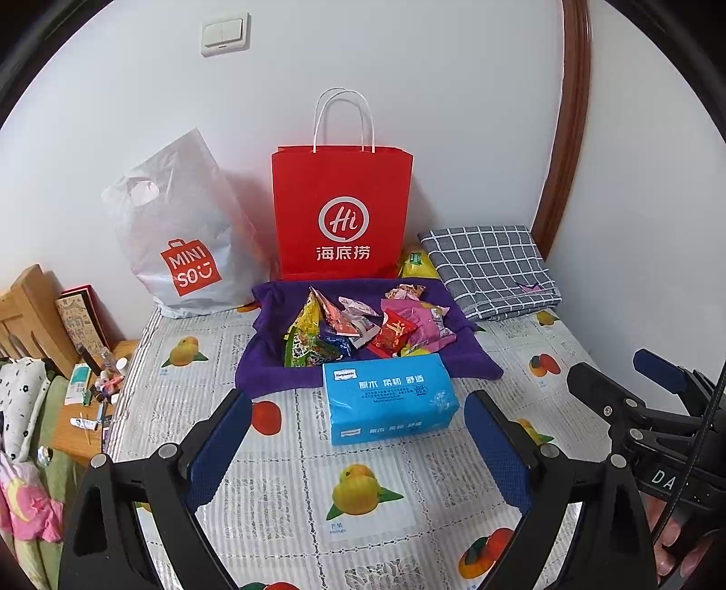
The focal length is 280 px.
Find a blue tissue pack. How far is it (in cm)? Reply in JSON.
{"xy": [388, 396], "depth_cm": 30.3}
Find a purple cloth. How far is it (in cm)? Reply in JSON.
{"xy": [267, 349], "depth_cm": 38.3}
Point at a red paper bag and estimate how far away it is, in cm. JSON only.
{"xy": [342, 213], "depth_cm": 43.7}
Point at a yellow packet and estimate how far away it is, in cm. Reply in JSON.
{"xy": [415, 265], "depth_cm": 55.8}
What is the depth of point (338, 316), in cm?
43.0
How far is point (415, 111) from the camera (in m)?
0.430
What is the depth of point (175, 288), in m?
0.408
